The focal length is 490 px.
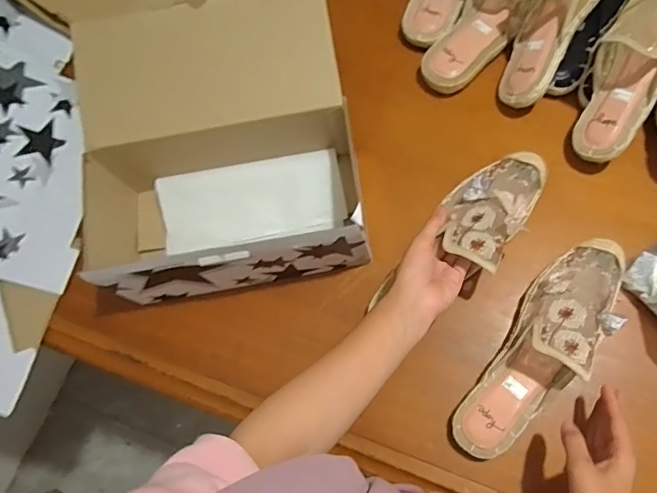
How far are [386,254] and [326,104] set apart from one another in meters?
0.181

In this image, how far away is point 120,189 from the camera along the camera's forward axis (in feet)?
2.029

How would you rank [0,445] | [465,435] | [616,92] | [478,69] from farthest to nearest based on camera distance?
[0,445]
[478,69]
[616,92]
[465,435]

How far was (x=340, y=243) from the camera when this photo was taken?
1.656 ft

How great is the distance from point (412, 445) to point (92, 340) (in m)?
0.406

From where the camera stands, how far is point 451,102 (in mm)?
647

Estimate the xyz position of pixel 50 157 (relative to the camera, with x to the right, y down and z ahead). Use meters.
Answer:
(-0.361, -0.112, 0.718)

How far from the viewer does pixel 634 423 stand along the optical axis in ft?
1.538

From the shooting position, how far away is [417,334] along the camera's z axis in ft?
1.419

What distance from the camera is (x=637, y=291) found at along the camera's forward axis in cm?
50.1

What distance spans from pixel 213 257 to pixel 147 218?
0.774 feet

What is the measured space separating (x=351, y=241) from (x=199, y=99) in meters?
0.235

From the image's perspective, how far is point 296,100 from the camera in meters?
0.557

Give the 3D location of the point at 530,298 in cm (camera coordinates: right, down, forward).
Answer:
(22.5, 5.7, 51.2)

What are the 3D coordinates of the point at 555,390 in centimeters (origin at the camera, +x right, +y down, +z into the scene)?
(23.6, 15.0, 46.6)

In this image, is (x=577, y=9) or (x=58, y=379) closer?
(x=577, y=9)

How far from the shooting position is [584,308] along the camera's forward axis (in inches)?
17.84

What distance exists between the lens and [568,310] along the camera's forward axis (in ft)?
1.503

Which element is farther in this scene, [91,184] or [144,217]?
[144,217]

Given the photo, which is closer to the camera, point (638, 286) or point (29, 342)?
point (638, 286)

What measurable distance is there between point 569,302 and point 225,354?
0.396 metres

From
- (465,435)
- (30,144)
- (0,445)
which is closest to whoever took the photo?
(465,435)

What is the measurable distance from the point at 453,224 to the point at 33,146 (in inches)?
22.43
